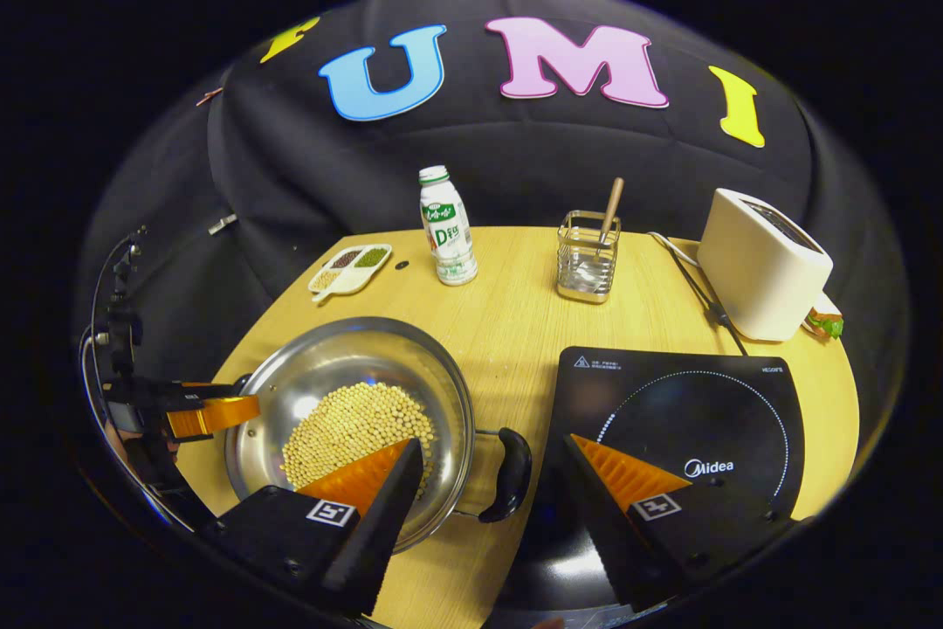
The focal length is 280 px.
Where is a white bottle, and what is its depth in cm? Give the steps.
Pixel: (446, 228)
Edge pixels: (426, 231), (468, 219)
Size in pixels = sqrt((468 - 426)^2 + (231 - 219)^2) = 44 px
Physical size ≈ 6.2 cm
Distance = focal length * physical size / size in pixels = 280 * 6.2 / 44 = 39.5 cm
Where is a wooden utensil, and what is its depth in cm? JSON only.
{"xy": [612, 208], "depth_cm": 35.2}
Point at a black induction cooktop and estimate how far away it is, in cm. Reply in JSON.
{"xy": [687, 419], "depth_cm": 18.1}
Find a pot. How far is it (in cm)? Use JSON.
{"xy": [338, 357], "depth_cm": 28.8}
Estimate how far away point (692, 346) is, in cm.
29.0
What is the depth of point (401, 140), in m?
0.520
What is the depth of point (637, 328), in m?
0.332
